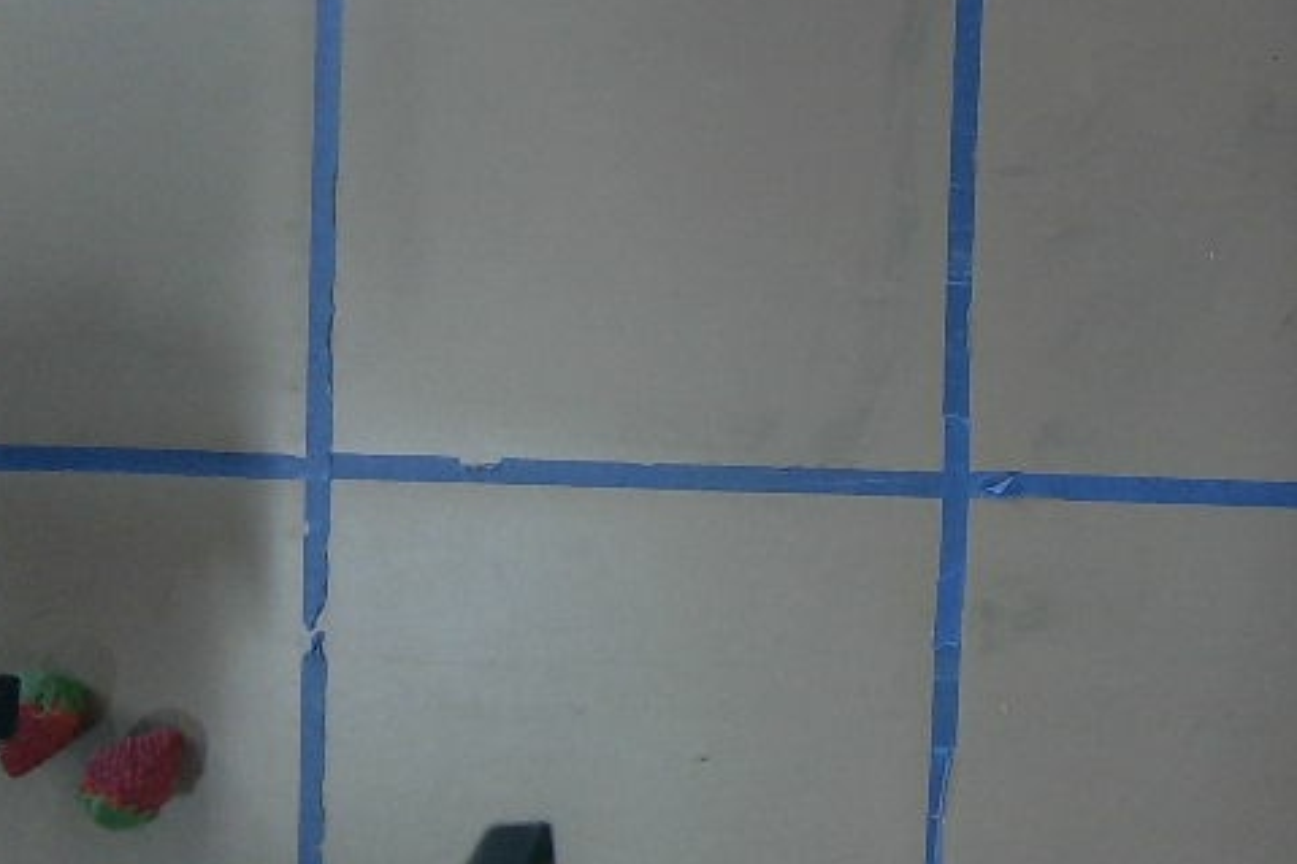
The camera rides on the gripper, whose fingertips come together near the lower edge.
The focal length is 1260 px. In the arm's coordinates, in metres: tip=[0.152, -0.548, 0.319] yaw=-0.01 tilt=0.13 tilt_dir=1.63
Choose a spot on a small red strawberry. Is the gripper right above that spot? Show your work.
Small red strawberry: pixel (58, 708)
Going straight down, the gripper lands at: (885, 568)
Offset right in the picture: about -0.311 m
Offset up in the picture: about -0.045 m
Picture right, in the arm's axes = (cos(yaw), sin(yaw)) = (cos(-0.01), sin(-0.01)) = (1.000, -0.010)
Picture up, in the arm's axes = (-sin(yaw), cos(yaw)) = (0.010, 1.000)
Move = offset right * picture right + offset up * picture up = -0.311 * (1.000, -0.010) + (-0.045) * (0.010, 1.000) = (-0.311, -0.042) m
Target = tip + move = (0.152, -0.548) + (-0.311, -0.042) = (-0.159, -0.590) m
Distance to move = sqrt((-0.311)^2 + (-0.042)^2) = 0.314 m
Lined up (within 0.02 m)? 0.314 >= 0.02, so no
